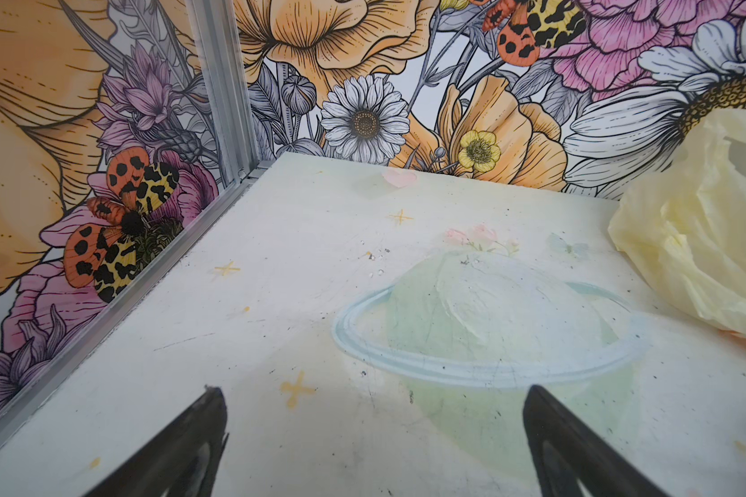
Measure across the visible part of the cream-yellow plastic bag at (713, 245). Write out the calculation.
Real span ≈ 18.3 cm
Edges: (713, 111), (713, 324)
Apparent span = 324 - 111 = 213 px
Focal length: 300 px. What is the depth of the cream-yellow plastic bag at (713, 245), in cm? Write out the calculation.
Depth = focal length * real span / apparent span = 300 * 18.3 / 213 = 25.8 cm
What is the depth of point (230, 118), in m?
0.43
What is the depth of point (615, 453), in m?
0.06
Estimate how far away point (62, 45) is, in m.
0.23
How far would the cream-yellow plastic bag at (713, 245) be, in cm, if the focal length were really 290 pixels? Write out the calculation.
Depth = focal length * real span / apparent span = 290 * 18.3 / 213 = 24.9 cm
